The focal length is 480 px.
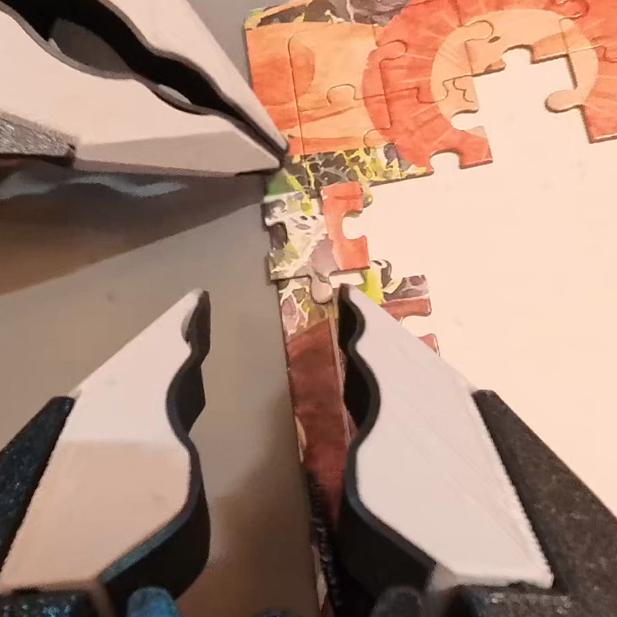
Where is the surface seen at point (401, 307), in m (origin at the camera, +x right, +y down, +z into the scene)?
(0.029, 0.001, 0.162)

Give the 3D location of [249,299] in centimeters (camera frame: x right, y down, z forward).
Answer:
(-2.2, -0.2, 16.8)

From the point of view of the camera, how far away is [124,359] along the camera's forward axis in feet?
0.326

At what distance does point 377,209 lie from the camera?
0.564 ft

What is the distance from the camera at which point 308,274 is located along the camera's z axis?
0.168 m

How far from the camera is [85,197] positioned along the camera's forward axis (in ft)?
0.614

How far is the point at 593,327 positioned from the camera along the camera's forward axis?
153mm

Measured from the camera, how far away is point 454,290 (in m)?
0.161

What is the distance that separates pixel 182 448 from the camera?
0.078 meters

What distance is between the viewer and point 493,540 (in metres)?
0.066

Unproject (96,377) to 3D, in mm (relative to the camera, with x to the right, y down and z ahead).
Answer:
(-43, 14, 94)

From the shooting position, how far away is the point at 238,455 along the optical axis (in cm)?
15.4
